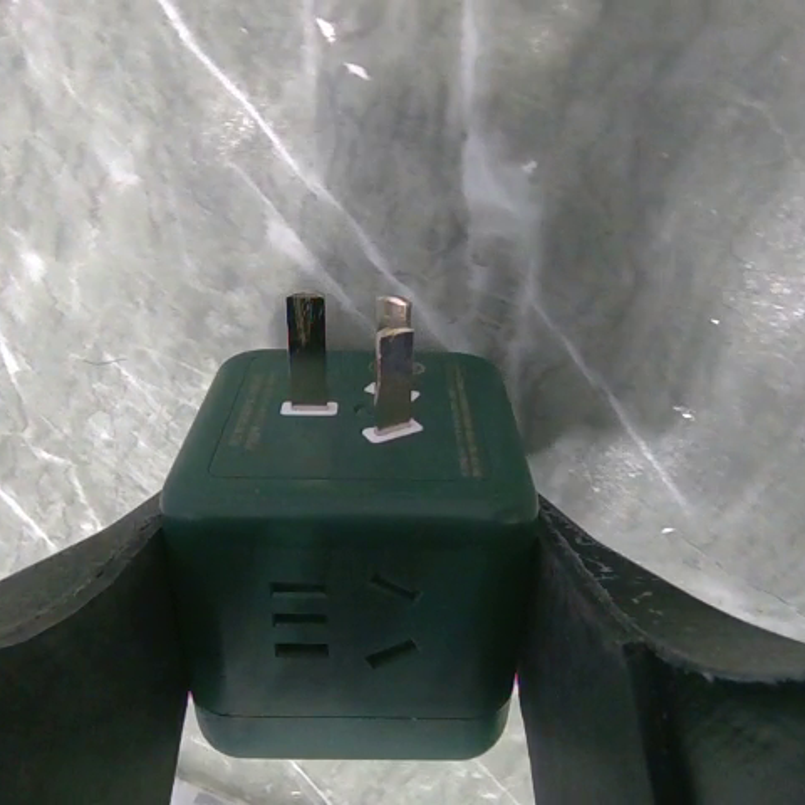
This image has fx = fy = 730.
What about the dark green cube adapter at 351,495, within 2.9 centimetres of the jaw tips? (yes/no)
no
